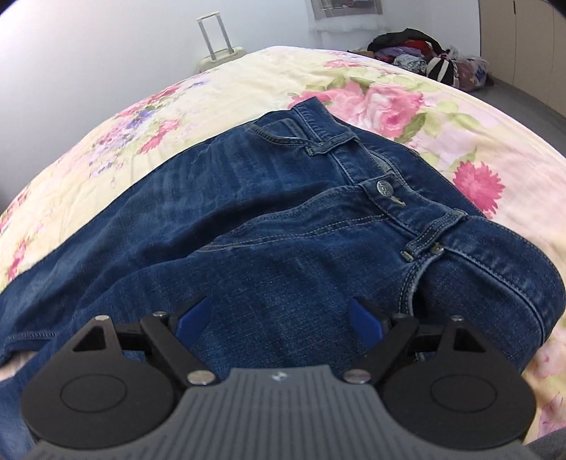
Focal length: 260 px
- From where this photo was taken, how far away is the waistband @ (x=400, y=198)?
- 215 mm
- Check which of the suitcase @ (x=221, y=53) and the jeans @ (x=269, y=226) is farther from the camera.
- the suitcase
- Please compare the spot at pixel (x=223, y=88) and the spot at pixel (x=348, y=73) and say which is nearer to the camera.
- the spot at pixel (x=348, y=73)
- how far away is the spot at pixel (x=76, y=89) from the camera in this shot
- 1326 mm
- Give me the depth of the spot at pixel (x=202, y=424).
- 41 mm
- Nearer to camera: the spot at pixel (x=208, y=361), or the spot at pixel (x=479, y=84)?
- the spot at pixel (x=208, y=361)
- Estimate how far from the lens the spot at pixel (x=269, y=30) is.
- 1671 mm
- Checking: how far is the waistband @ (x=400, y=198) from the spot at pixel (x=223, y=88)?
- 555 mm
